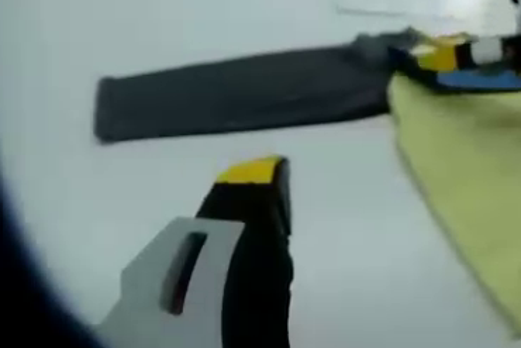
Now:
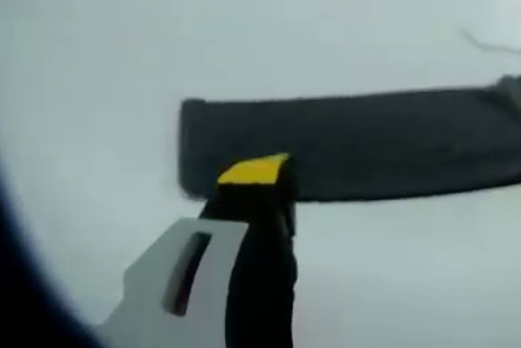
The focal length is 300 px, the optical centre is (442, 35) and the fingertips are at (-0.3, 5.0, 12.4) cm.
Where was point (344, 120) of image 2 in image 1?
[223, 79]
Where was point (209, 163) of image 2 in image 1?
[122, 119]
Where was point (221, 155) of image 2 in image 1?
[131, 112]
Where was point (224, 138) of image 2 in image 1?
[133, 100]
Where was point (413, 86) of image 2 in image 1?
[283, 48]
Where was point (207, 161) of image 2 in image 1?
[121, 117]
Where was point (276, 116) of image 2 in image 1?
[173, 80]
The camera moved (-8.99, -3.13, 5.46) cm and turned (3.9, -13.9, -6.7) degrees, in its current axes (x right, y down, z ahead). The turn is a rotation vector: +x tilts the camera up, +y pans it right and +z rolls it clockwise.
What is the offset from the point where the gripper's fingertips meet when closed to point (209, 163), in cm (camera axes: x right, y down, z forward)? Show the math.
Same point in image 1: (122, 119)
Lens distortion: too large to triangulate
Estimated depth ≈ 13.7 cm
Right of the camera ≈ -15.2 cm
Down from the camera ≈ 8.4 cm
From the fingertips = (right, down, depth) - fingertips = (-15.2, 8.4, 13.7) - (-0.3, 5.0, 12.4) = (-14.9, 3.4, 1.3) cm
Is that point where the fingertips would close? no
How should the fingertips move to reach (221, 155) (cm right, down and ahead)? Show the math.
Same point in image 1: (131, 112)
Lens distortion: too large to triangulate
Estimated depth ≈ 14.7 cm
Right of the camera ≈ -14.8 cm
Down from the camera ≈ 8.0 cm
From the fingertips = (right, down, depth) - fingertips = (-14.8, 8.0, 14.7) - (-0.3, 5.0, 12.4) = (-14.5, 3.0, 2.3) cm
Is that point where the fingertips would close? no
